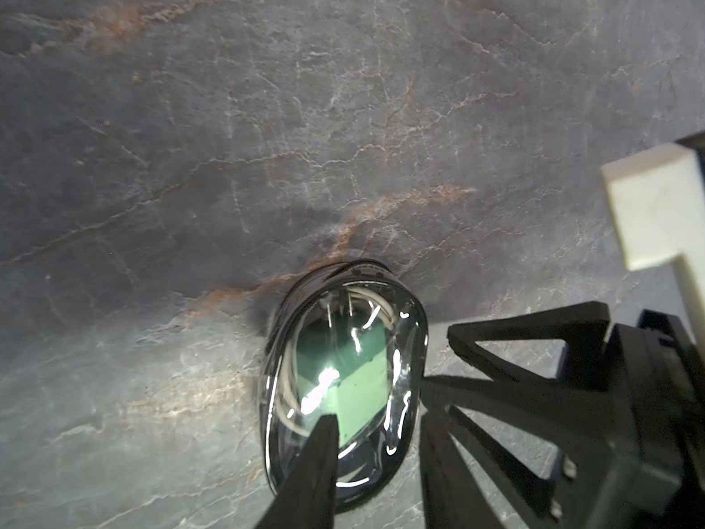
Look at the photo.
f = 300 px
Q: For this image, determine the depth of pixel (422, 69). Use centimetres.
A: 16.3 cm
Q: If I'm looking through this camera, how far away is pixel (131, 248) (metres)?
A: 0.122 m
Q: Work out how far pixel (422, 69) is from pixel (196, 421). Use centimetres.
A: 20.0 cm
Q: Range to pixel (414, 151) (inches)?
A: 6.7 in
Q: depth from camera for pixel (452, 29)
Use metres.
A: 0.167 m
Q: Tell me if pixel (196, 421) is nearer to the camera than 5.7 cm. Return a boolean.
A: false
